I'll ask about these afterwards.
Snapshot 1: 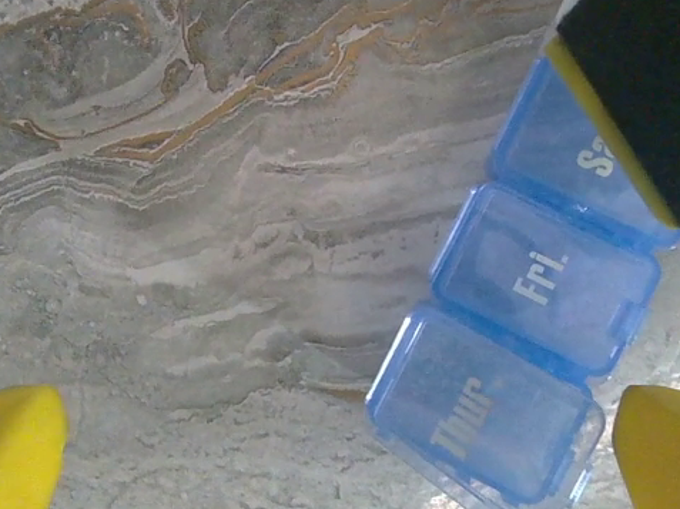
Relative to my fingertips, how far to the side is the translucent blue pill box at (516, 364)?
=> My estimate is 1.4 inches right.
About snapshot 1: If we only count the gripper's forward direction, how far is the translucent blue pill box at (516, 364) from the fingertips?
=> I'd say 0.7 inches.
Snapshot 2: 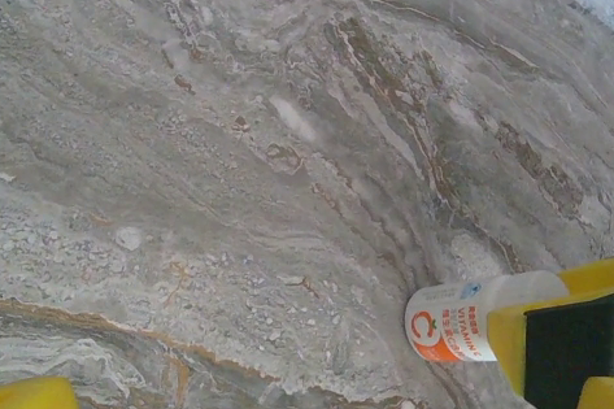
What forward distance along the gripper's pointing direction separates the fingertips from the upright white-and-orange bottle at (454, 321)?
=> 5.8 inches.
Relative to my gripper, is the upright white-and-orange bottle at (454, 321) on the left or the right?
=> Right for the upright white-and-orange bottle at (454, 321).
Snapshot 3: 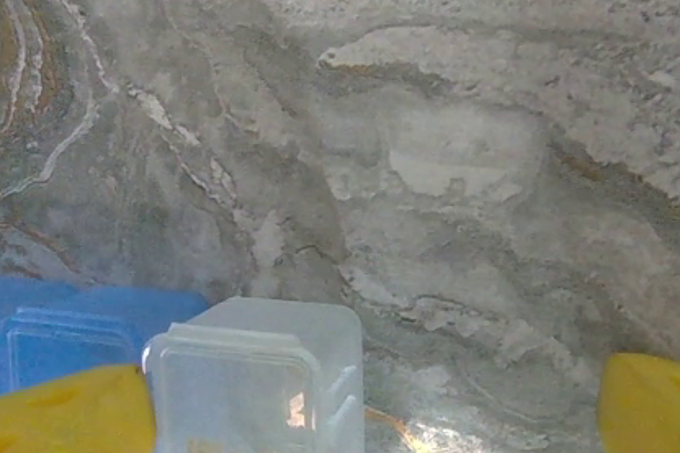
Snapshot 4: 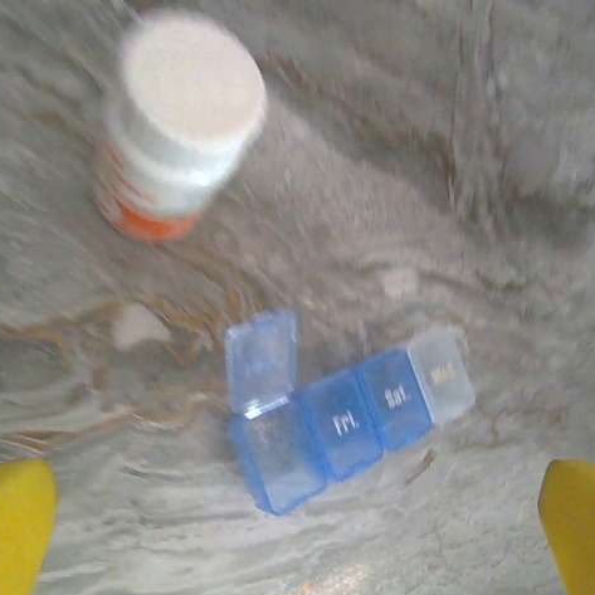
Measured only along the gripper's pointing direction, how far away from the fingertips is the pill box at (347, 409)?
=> Around 3.8 inches to go.
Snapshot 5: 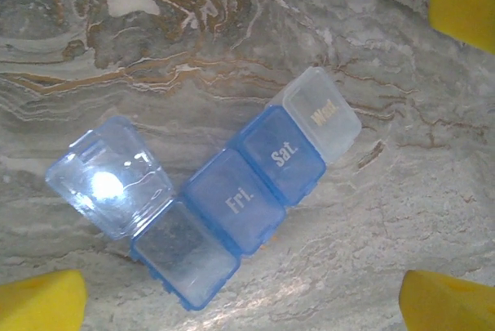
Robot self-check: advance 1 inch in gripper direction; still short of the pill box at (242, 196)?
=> Yes
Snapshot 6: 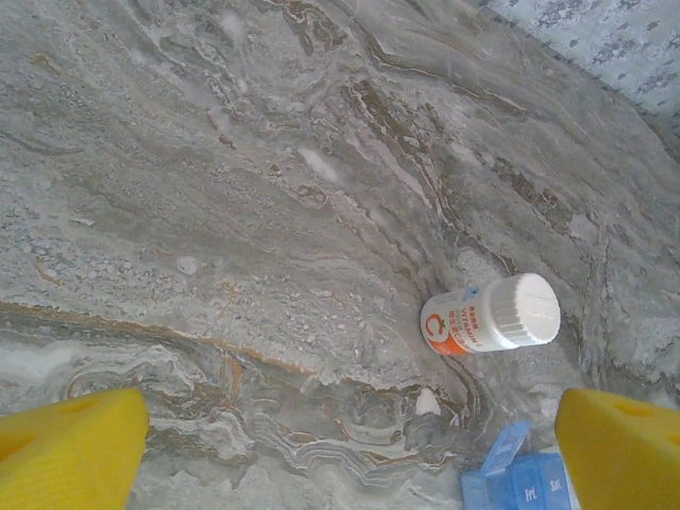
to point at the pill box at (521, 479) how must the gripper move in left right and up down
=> Translate 4.6 inches right and 7.3 inches down.
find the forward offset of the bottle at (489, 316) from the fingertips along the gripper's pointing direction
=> 5.4 inches forward.
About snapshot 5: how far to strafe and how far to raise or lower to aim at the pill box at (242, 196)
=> 0.0 inches right and 0.2 inches up to line up with the pill box at (242, 196).
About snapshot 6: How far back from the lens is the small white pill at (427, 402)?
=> Estimated at 11.2 inches.
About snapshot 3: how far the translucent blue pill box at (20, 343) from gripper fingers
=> I'd put it at 2.3 inches.
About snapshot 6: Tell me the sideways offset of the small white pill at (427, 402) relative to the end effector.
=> 2.1 inches right to line up with the small white pill at (427, 402).
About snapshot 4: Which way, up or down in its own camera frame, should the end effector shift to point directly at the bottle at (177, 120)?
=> Direction: up.
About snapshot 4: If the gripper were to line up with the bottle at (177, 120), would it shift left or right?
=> For the bottle at (177, 120), it's left.
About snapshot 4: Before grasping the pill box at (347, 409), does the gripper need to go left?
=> No
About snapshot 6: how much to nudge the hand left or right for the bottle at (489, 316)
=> That's 3.2 inches right.
